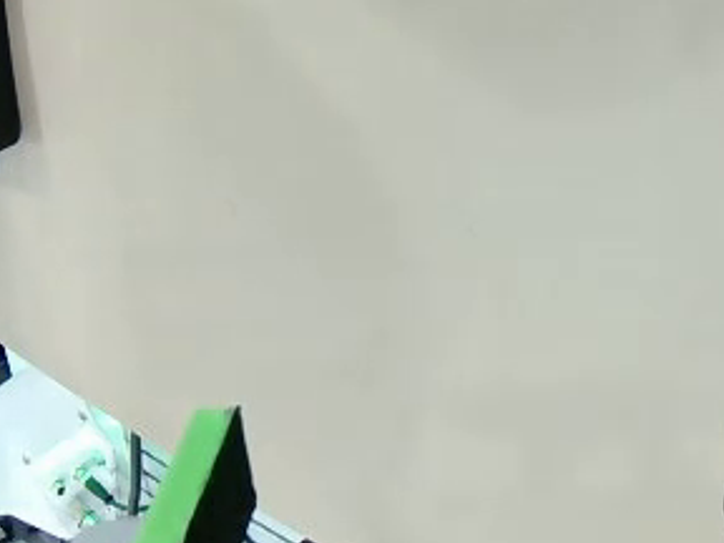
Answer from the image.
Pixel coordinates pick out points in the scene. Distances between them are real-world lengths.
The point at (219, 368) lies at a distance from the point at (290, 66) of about 0.178 metres.
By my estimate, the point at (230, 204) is 0.403 metres from the camera.
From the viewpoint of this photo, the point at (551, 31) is 0.265 metres away.
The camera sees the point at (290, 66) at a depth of 0.345 metres.
